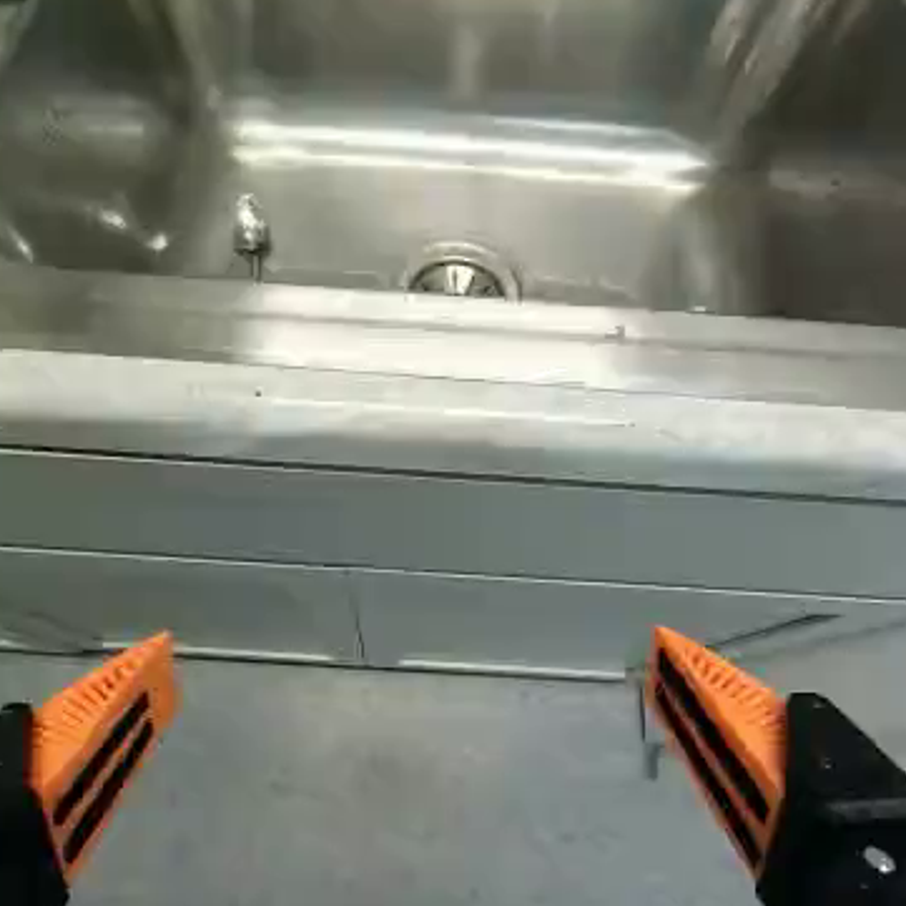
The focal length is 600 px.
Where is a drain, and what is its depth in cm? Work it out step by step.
Position in the image: (453, 267)
Opposite edges: (410, 266), (513, 272)
Size in pixels = sqrt((513 - 410)^2 + (272 - 266)^2) = 103 px
Physical size ≈ 9.4 cm
Depth = focal length * physical size / size in pixels = 600 * 9.4 / 103 = 54.8 cm
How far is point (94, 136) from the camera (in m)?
0.40
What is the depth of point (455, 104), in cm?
56.2
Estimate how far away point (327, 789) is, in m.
0.98
